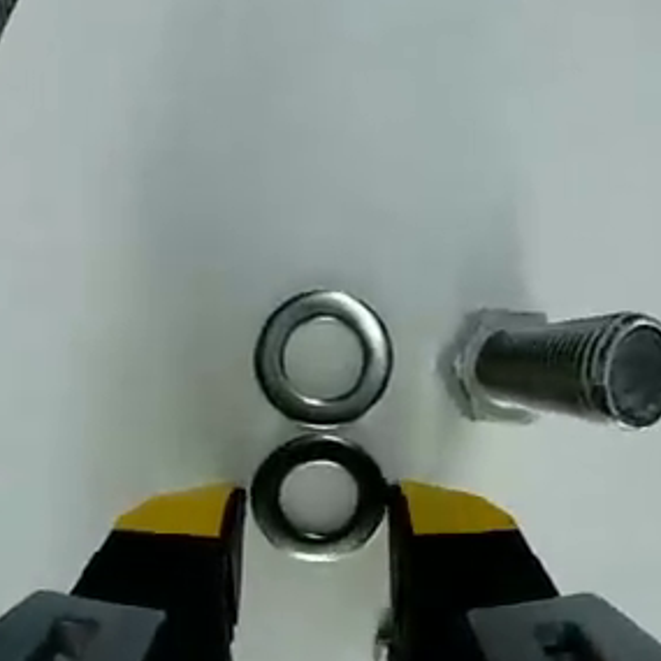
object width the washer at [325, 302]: 38 mm
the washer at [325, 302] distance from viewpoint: 137 mm
